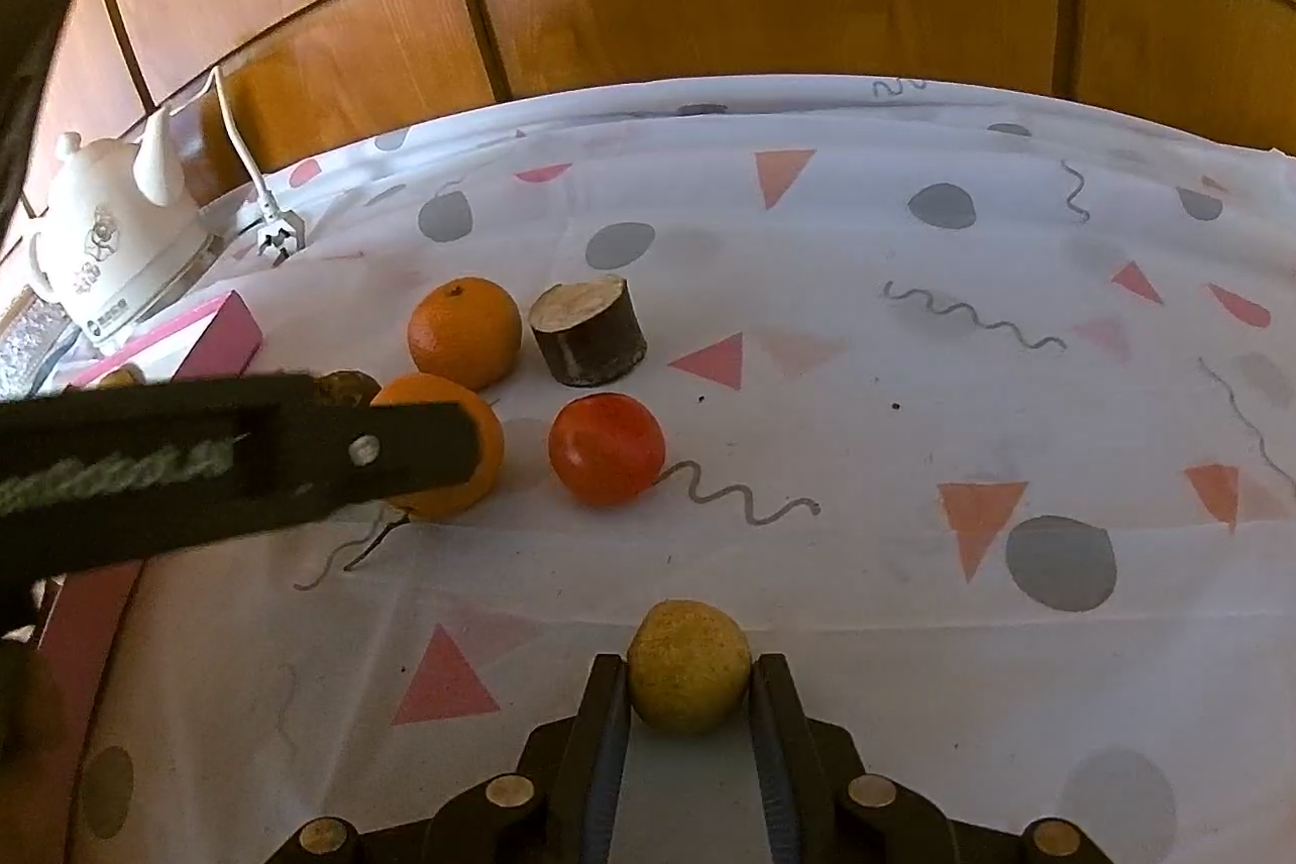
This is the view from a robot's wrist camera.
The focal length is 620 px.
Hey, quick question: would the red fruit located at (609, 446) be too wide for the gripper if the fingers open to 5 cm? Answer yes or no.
No

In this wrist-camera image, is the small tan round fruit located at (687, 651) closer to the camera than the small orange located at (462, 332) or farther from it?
Closer

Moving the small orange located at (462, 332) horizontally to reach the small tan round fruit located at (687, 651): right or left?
Right

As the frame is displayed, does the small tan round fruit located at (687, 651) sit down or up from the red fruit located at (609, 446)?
Down

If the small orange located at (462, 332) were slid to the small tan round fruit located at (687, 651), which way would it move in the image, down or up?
Down

